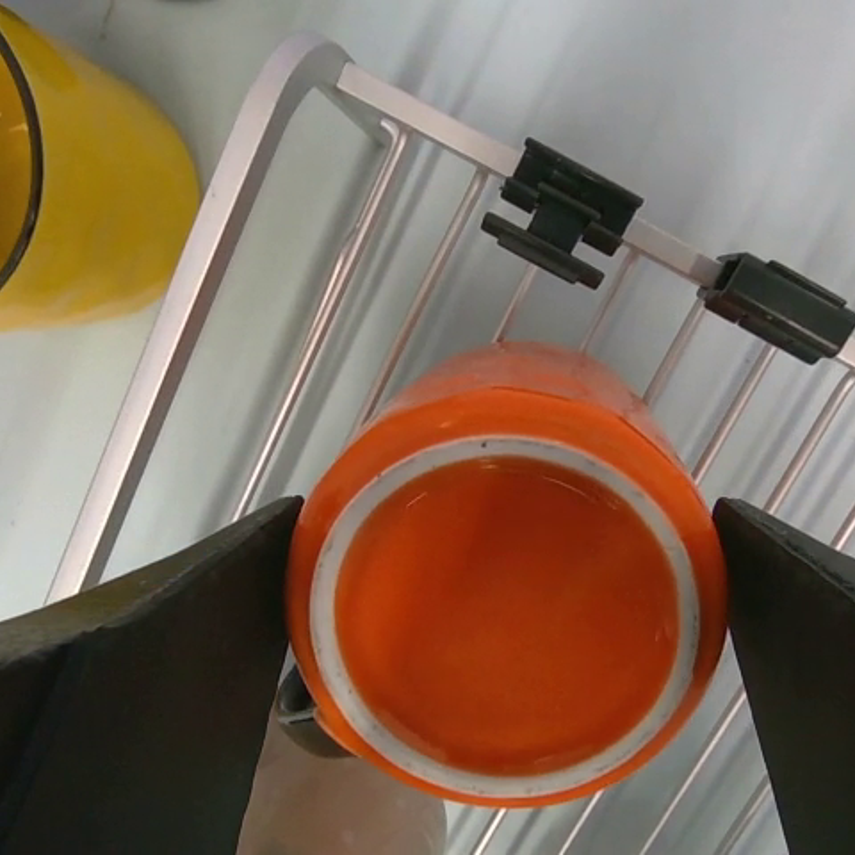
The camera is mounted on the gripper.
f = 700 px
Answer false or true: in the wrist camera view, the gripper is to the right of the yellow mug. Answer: True
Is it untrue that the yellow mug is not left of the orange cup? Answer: Yes
